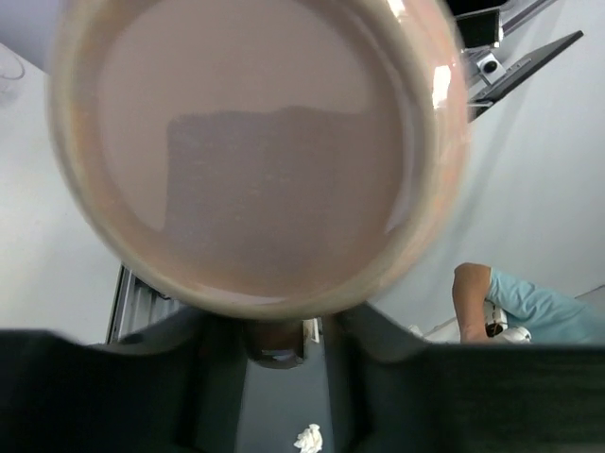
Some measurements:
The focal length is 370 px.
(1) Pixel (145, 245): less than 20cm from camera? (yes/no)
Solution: Yes.
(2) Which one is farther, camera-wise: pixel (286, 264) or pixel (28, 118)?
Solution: Pixel (28, 118).
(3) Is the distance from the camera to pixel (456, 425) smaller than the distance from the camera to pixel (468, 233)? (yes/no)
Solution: Yes.
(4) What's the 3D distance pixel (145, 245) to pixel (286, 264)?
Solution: Approx. 3.1cm.
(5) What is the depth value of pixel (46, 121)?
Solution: Approx. 57.3cm.
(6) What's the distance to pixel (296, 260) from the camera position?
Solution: Approx. 7.7cm.
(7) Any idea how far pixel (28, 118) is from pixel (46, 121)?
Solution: Approx. 2.6cm.
